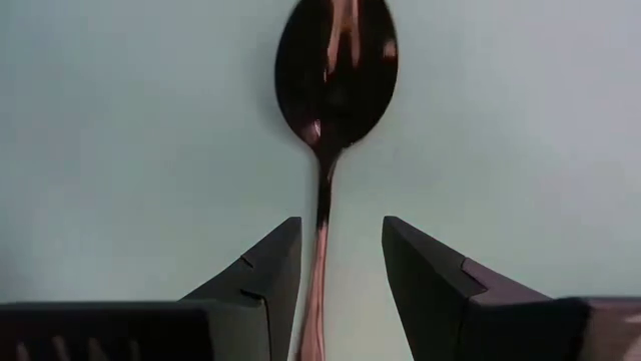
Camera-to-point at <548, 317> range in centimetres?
4.2
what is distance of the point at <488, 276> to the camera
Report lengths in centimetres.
6.7
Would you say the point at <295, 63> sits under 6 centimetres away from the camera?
no
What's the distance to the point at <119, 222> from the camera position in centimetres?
12.5
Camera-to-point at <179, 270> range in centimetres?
13.0
